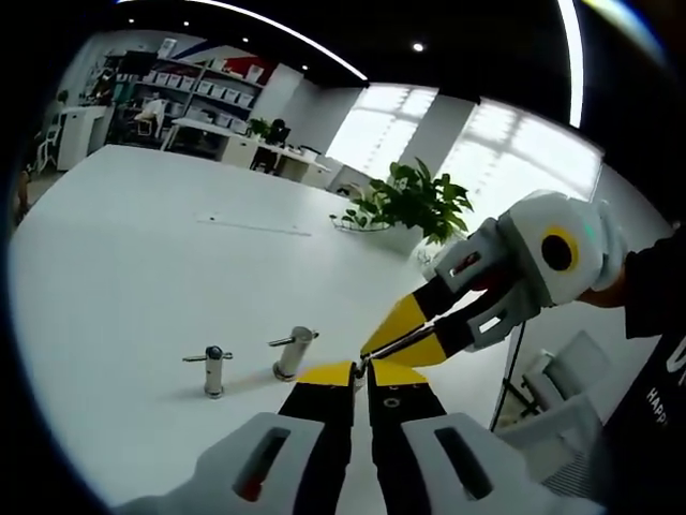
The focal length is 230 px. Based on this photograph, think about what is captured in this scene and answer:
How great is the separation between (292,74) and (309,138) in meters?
1.830

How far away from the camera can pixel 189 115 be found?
2770 millimetres

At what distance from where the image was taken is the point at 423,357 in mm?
128

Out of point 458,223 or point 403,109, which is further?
point 403,109

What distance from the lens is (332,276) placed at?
1.467 feet

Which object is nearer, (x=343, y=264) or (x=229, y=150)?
(x=343, y=264)

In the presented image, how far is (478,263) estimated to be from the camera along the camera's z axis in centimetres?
13.8

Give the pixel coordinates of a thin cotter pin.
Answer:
(360, 369)

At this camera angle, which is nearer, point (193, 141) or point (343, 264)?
point (343, 264)

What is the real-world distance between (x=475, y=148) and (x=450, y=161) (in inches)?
14.35

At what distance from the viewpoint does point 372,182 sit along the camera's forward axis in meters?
0.846

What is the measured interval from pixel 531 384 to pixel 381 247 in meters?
1.484

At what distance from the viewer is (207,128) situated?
2.116 meters

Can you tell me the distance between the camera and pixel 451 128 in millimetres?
2355

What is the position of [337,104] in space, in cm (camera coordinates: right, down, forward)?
(-44.1, -342.9, 411.3)

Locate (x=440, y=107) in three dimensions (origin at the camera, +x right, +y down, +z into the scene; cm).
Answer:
(114.3, -211.9, 246.7)

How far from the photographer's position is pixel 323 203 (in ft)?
3.153

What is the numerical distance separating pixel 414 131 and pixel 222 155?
2.650m
